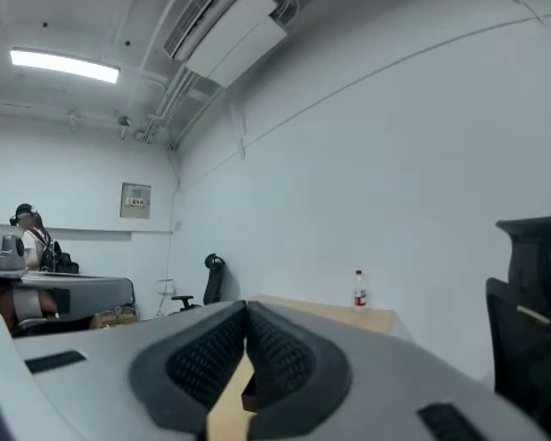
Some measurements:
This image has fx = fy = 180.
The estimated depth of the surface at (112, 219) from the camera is 198.5 cm.
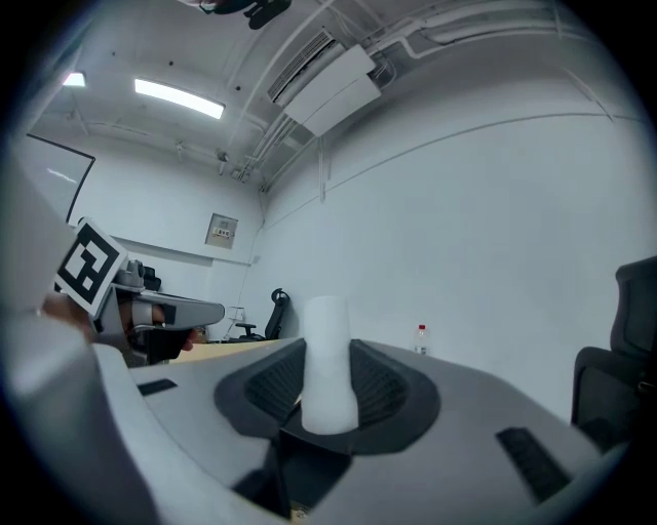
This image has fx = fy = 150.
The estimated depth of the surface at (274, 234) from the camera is 226.3 cm.
